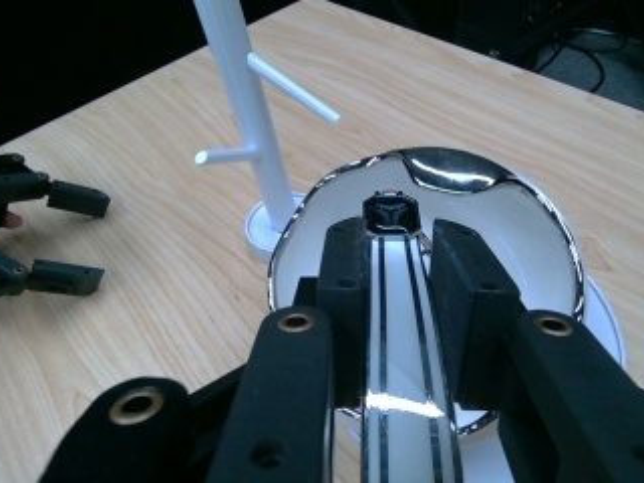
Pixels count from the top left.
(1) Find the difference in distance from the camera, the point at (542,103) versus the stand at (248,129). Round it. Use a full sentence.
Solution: The distance from the camera to the point at (542,103) exceeds that to the stand at (248,129) by 13 centimetres.
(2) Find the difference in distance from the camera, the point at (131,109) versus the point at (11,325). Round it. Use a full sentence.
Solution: The distance from the camera to the point at (131,109) exceeds that to the point at (11,325) by 16 centimetres.
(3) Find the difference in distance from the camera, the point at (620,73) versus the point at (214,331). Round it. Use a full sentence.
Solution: The distance from the camera to the point at (620,73) exceeds that to the point at (214,331) by 120 centimetres.
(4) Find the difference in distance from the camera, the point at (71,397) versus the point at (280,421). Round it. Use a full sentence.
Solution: The distance from the camera to the point at (71,397) exceeds that to the point at (280,421) by 22 centimetres.
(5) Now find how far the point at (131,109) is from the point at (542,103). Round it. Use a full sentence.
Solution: The point at (131,109) lies at a distance from the point at (542,103) of about 41 centimetres.
